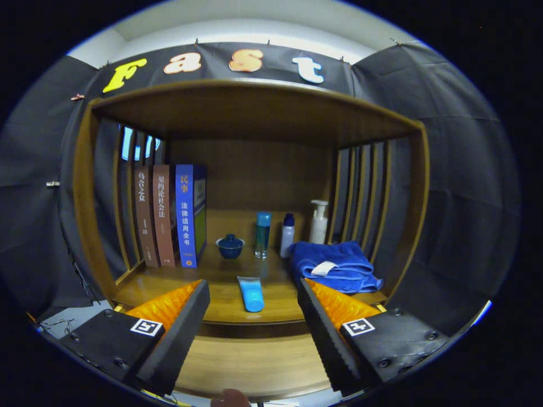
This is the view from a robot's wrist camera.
I want to know how far the small white bottle seen at (288, 235) is from the camera. Roughly is fine. -> Approximately 47cm
Say how far the folded blue towel seen at (336, 264) is from the teal bottle seen at (262, 235). Roughly is fine. -> Approximately 21cm
More than 20cm between the camera and the teal bottle seen at (262, 235)? -> Yes
please estimate depth for the light blue tube seen at (250, 294)
Roughly is fine. -> Approximately 27cm
What's the 3D distance the light blue tube seen at (250, 294) to the small white bottle seen at (288, 235)? Roughly is fine. -> Approximately 23cm
